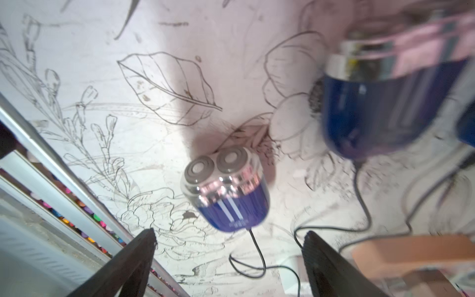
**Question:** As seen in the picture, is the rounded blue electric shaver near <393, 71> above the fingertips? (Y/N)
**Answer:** Y

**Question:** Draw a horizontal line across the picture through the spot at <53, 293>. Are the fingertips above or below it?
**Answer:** above

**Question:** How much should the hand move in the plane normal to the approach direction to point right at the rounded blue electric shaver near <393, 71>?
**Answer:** 6.6 centimetres right; 8.3 centimetres up

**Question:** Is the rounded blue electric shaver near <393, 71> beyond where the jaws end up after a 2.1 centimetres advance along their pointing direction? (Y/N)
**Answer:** N

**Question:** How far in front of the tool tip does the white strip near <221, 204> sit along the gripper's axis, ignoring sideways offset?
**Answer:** 2.0 centimetres

